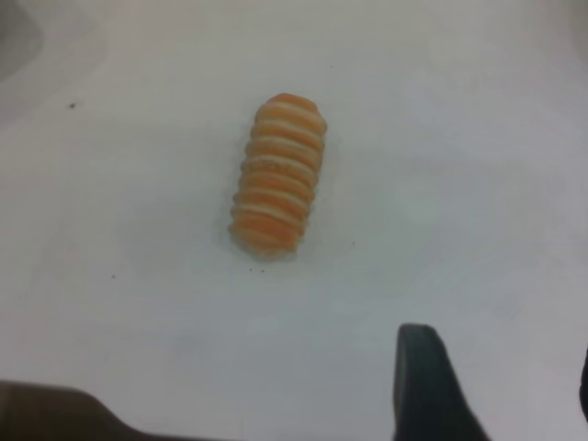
Q: Where along the depth axis is the spot at pixel (52, 347), counting from the camera?
A: around 41.7 cm
Q: Seen from the camera, which is farther off, the spot at pixel (243, 419) or the spot at pixel (469, 42)?
A: the spot at pixel (469, 42)
Q: What's the distance from my viewpoint to the spot at pixel (503, 16)?
A: around 58.3 cm
